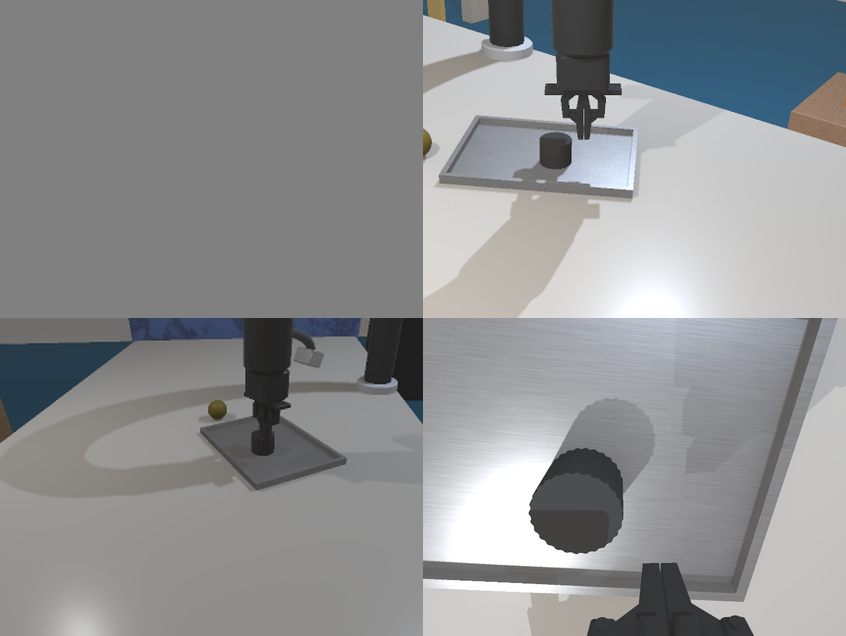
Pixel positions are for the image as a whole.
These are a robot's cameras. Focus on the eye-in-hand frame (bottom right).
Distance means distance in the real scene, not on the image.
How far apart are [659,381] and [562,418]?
0.049 m

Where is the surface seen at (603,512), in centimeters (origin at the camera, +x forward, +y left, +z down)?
(12.4, 1.3, 1.5)

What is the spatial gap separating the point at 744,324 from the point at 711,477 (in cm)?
7.2

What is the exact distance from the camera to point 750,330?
0.128 meters

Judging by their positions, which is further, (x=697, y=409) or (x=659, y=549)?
(x=659, y=549)

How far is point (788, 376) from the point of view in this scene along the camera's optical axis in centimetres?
13.6

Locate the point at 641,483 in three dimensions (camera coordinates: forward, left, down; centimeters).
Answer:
(15.5, -0.4, 0.4)

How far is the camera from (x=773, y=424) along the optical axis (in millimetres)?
145

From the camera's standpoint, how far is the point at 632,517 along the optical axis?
0.163 metres

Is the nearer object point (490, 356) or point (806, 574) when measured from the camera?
point (490, 356)

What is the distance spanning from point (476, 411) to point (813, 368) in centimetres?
15.2

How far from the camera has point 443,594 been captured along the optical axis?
183 mm

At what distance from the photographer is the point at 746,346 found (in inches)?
5.12

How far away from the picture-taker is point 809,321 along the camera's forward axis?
0.417 feet

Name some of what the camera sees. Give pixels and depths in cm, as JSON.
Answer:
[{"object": "cap", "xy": [579, 502], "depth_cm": 12.2}, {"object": "tray", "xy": [628, 402], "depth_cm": 13.8}]

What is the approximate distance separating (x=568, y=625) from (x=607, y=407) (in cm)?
14.9

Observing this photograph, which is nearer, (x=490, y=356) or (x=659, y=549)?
(x=490, y=356)

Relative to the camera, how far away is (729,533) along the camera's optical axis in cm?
17.0
